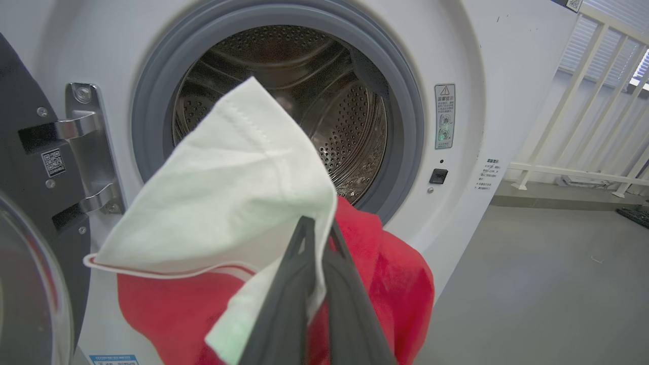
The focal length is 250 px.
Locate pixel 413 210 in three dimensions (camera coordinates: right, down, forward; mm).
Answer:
(131, 49, 357)

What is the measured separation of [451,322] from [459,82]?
2.106ft

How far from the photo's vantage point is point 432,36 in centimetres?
25.1

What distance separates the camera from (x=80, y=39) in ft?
0.645

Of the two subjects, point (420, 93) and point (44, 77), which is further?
point (420, 93)

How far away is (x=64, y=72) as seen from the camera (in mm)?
204

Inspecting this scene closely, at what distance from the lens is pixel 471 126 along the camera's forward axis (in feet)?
0.998

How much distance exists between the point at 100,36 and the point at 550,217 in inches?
71.27

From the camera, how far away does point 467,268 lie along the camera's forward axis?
2.795 feet

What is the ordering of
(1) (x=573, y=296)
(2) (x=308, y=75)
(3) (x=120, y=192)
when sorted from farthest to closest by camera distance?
(1) (x=573, y=296) > (2) (x=308, y=75) > (3) (x=120, y=192)

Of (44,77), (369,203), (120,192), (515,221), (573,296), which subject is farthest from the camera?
(515,221)

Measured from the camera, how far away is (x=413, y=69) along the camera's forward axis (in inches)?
10.46

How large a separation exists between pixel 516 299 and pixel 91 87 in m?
1.074

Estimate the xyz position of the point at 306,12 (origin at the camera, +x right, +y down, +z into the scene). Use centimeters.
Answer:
(-1.4, -14.5, 22.0)

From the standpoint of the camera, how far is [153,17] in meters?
0.202

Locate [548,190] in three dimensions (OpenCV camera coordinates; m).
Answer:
(1.361, 0.088, 1.456)

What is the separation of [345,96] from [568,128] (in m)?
1.552

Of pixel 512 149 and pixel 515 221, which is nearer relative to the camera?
pixel 512 149

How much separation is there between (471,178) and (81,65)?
0.433 metres

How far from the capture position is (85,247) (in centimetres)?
23.2

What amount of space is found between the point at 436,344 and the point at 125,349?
24.54 inches

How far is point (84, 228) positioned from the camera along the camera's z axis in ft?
0.754

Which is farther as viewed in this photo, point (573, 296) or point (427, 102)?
point (573, 296)
